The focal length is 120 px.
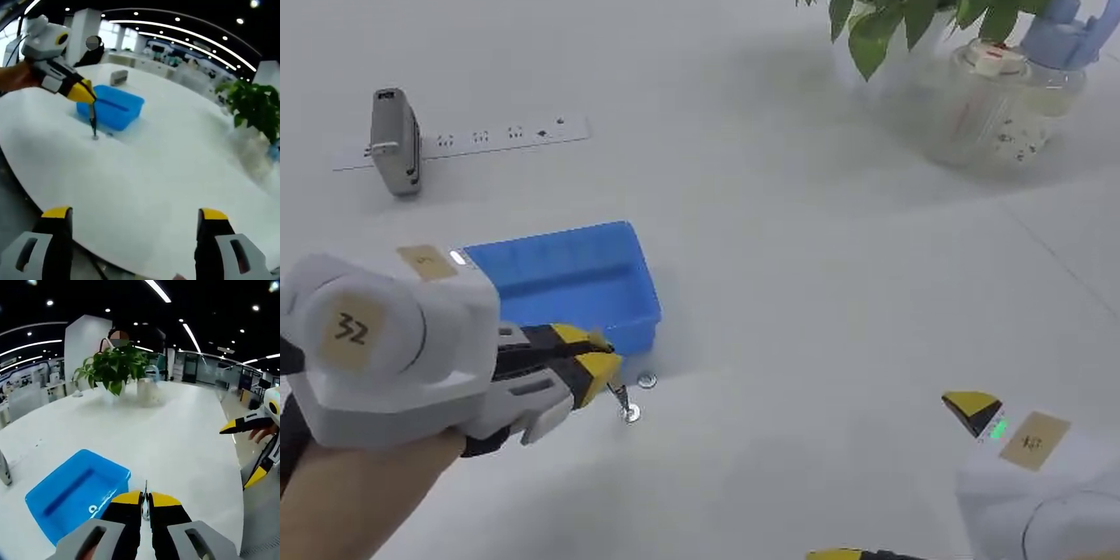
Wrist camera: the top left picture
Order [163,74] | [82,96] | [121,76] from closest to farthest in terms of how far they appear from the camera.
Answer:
[82,96] < [121,76] < [163,74]

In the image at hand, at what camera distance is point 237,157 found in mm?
366

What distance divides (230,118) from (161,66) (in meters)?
2.20

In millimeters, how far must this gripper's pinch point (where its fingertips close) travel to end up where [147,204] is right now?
67

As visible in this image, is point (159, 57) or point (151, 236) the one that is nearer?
point (151, 236)

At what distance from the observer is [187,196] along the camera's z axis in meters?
0.20

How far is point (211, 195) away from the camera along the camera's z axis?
0.22 metres

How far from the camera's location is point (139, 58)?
8.211ft

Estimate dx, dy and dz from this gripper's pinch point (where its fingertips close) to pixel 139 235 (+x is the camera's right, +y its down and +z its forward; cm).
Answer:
(0.3, 6.5, 1.5)

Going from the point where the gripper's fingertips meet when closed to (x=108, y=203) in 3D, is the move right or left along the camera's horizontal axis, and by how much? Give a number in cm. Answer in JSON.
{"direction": "left", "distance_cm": 4.4}

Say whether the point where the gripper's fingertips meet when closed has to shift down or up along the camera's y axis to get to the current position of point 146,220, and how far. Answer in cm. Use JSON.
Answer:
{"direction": "down", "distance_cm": 5.0}

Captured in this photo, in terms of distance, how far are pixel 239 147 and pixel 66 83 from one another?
25.26 inches

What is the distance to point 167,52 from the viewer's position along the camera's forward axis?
405.2 cm

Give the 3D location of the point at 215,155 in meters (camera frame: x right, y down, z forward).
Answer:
(0.235, 0.044, 0.329)

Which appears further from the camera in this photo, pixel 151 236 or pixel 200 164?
pixel 200 164

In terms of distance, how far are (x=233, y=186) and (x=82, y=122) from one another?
1.451 ft

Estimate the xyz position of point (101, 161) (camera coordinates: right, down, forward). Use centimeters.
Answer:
(-7.2, 3.9, 21.8)

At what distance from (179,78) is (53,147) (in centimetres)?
163.1

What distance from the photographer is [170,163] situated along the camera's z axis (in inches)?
10.21

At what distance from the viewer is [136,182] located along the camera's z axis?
8.00 inches

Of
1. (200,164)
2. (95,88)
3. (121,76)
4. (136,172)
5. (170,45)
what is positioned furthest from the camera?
(170,45)

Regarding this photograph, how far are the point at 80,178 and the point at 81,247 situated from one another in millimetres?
113

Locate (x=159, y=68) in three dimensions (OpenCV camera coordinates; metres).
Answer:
(0.450, -1.604, 2.410)

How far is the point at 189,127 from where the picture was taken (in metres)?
0.41

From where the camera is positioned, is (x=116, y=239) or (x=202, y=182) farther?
(x=202, y=182)

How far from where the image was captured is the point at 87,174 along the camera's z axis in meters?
0.19

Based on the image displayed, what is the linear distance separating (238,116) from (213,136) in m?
0.16
